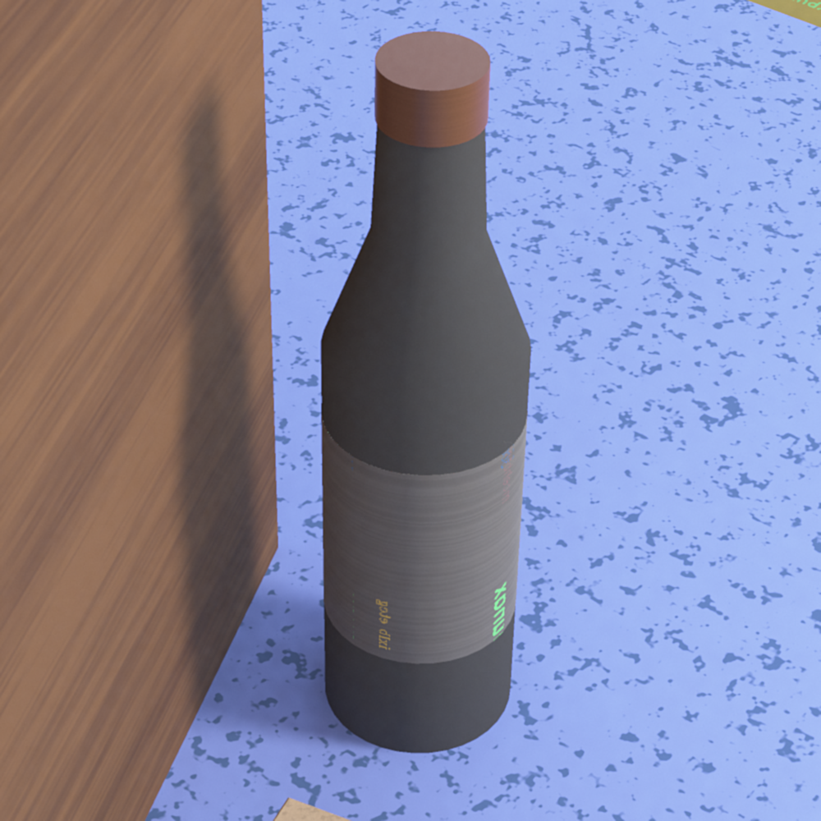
Query: Which is closest to the camera between pixel x=90, y=528 and pixel x=219, y=510?
Result: Weighing pixel x=90, y=528 against pixel x=219, y=510 for camera distance, the nearer is pixel x=90, y=528.
Query: Checking: how far is pixel x=52, y=153 from my camera right now? Measure in centimetres.
Result: The picture puts pixel x=52, y=153 at a depth of 51.8cm.
Query: camera to the bottle at x=424, y=423 distance pls
Measure in centimetres.
Result: Looking through the camera, the bottle at x=424, y=423 is about 62.7cm away.
